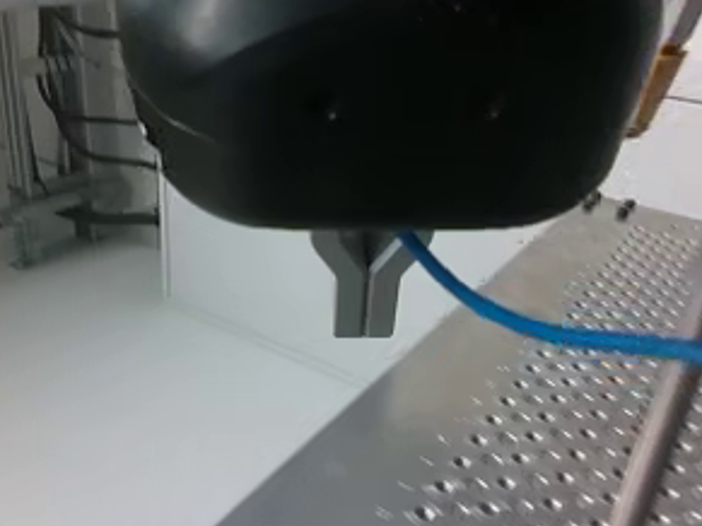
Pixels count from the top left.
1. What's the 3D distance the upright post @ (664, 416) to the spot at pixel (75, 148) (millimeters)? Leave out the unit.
1905
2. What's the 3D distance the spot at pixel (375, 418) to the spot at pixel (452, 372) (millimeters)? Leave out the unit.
65
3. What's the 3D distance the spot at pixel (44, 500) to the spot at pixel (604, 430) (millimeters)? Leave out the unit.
1043
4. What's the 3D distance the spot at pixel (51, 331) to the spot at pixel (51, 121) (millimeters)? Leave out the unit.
620
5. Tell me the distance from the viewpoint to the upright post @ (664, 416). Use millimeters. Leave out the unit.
240
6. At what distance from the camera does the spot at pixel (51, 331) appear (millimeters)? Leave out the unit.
1604
